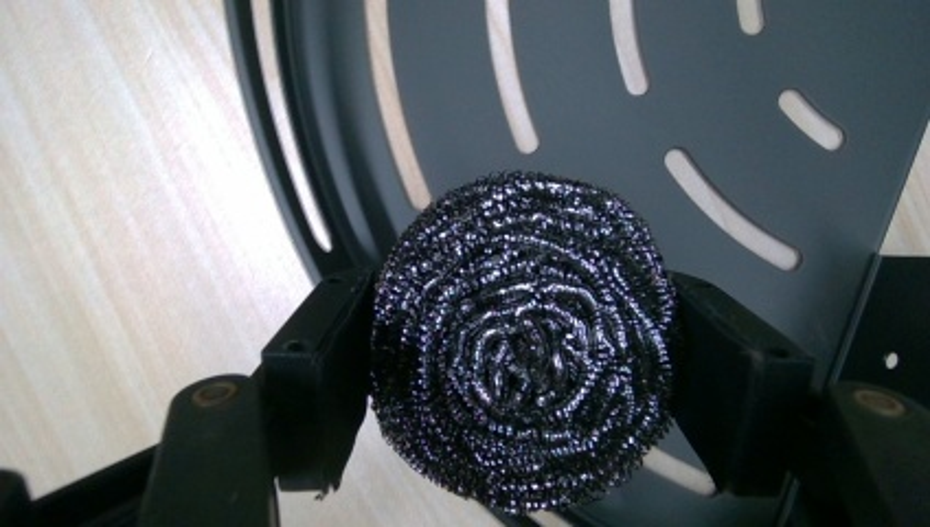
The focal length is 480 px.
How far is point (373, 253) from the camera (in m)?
0.161
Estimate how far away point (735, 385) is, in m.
0.066
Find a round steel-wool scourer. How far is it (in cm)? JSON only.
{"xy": [520, 365], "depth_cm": 6.4}
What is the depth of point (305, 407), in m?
0.064
